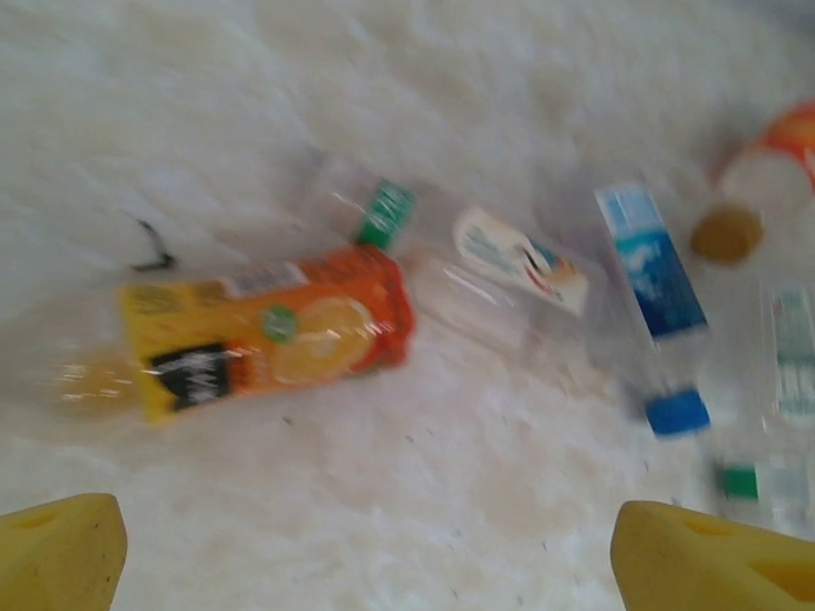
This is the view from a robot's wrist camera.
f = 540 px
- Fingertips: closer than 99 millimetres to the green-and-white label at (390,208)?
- no
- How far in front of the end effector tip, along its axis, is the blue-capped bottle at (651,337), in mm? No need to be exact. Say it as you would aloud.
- one hundred ninety-two millimetres
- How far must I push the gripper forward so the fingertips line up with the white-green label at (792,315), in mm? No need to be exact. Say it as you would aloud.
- two hundred thirteen millimetres
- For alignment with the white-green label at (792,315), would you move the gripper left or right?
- right
